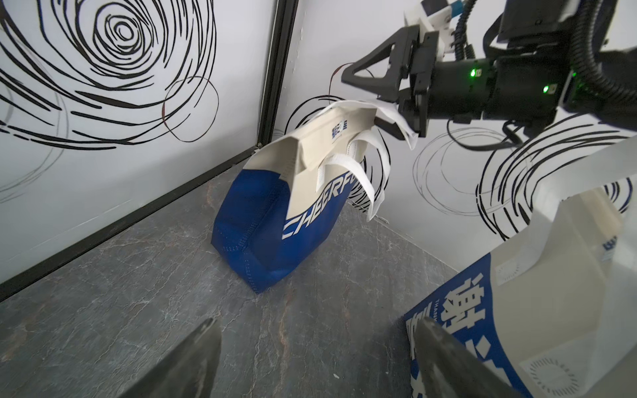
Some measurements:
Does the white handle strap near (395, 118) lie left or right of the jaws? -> Right.
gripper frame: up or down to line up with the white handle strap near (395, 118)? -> Up.
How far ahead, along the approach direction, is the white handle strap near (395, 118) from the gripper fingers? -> 21.4 cm.
